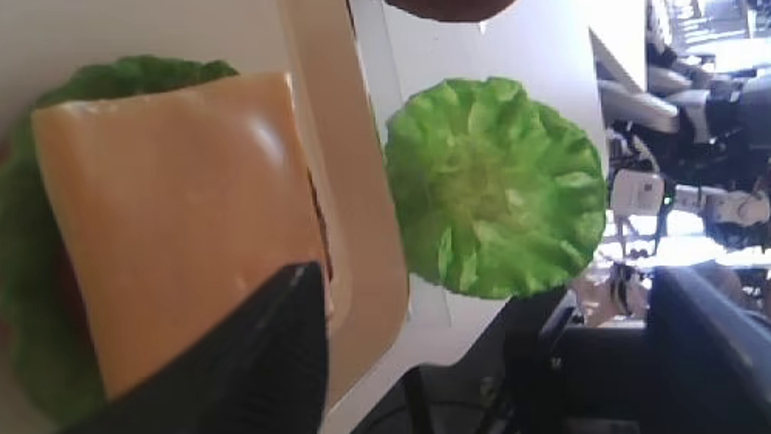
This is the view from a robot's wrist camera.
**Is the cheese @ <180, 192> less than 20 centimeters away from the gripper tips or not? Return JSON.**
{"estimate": true}

